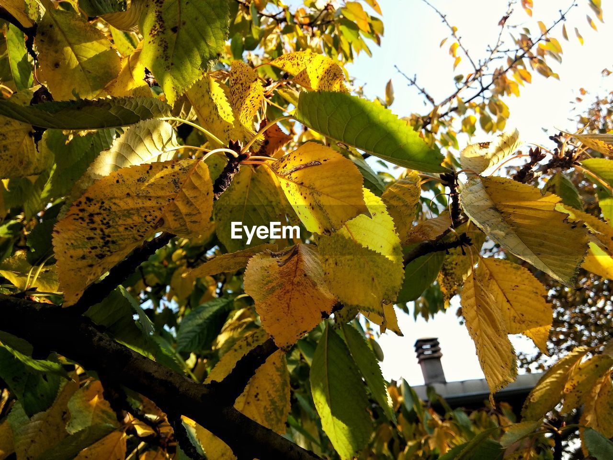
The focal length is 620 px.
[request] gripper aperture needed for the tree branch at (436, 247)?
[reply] Around 1.0 centimeters
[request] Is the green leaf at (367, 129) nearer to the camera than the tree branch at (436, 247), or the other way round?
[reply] The green leaf
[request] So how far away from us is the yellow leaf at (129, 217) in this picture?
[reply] Around 36.2 centimeters
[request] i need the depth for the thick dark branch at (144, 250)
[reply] Around 43.6 centimeters
